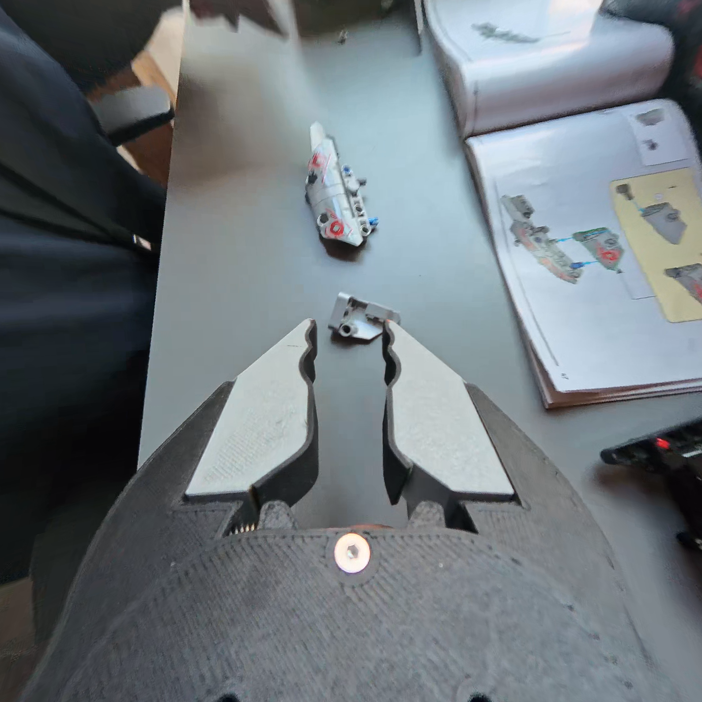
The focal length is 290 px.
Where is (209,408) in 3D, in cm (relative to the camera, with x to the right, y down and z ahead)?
(-4.0, 1.6, 8.4)

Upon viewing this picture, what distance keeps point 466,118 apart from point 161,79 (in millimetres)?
1130

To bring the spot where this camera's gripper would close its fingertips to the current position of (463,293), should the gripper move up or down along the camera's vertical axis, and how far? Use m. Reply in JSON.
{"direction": "up", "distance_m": 0.022}

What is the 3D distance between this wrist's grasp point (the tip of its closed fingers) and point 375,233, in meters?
0.09

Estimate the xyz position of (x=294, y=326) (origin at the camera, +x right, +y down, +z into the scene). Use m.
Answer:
(-0.037, -0.016, 0.191)

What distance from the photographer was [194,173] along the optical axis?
0.809ft

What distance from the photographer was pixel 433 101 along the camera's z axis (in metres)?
0.23

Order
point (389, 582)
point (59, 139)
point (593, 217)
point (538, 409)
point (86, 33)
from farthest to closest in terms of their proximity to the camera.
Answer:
1. point (86, 33)
2. point (59, 139)
3. point (593, 217)
4. point (538, 409)
5. point (389, 582)

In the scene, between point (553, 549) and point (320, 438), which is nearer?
point (553, 549)

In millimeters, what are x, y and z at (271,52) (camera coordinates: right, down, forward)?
(-76, -286, 282)

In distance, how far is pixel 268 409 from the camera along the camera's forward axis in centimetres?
8.4

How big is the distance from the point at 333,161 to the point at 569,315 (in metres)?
0.18

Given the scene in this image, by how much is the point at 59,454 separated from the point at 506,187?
37.4 centimetres

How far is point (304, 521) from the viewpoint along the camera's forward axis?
154mm

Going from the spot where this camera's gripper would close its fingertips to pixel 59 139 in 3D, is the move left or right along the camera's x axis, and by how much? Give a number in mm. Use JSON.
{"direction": "left", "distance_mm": 215}

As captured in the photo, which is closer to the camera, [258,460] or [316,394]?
[258,460]

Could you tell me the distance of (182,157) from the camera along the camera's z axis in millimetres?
255

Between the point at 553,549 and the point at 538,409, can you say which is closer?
the point at 553,549

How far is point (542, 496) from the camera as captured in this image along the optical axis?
63mm

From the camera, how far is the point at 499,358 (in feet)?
0.55

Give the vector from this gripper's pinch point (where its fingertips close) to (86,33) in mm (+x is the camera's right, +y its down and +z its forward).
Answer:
(-226, -258, 99)

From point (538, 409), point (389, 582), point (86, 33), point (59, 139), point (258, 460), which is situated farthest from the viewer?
point (86, 33)

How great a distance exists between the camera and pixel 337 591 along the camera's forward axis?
45 mm

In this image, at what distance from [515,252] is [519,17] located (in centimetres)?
22.2

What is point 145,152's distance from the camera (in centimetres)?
92.1

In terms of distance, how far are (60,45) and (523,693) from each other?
45.6 centimetres

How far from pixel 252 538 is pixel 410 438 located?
4.1 cm
